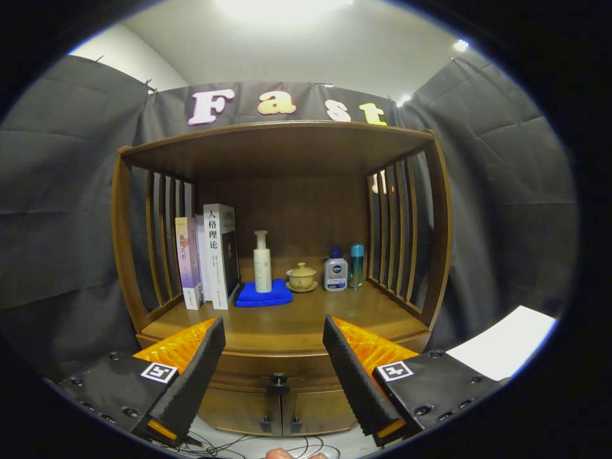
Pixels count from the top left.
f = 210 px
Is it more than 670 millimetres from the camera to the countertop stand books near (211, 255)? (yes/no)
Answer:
No.
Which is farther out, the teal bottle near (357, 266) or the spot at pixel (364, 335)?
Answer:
teal bottle near (357, 266)
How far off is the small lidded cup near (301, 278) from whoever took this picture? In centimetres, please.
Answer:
51.3
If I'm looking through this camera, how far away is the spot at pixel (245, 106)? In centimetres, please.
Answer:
100.0
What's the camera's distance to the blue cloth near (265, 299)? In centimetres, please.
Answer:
44.0
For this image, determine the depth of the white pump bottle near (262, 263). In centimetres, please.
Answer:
49.6
